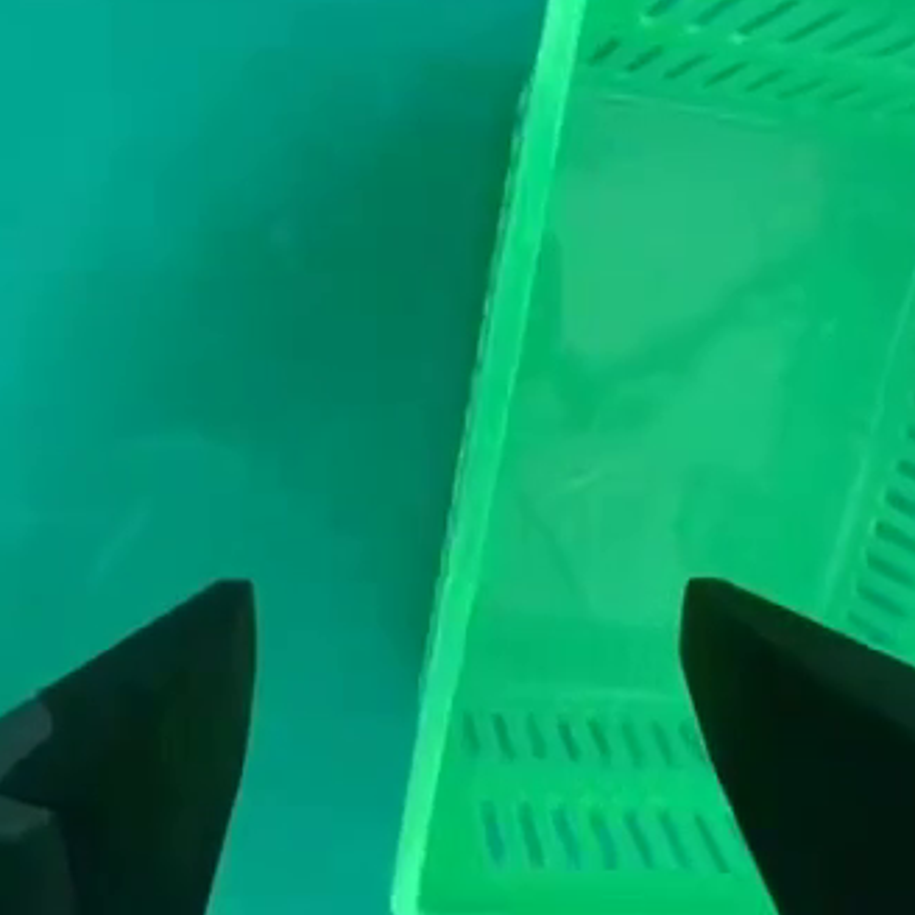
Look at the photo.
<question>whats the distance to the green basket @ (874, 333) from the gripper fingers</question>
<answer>Around 0.122 m</answer>
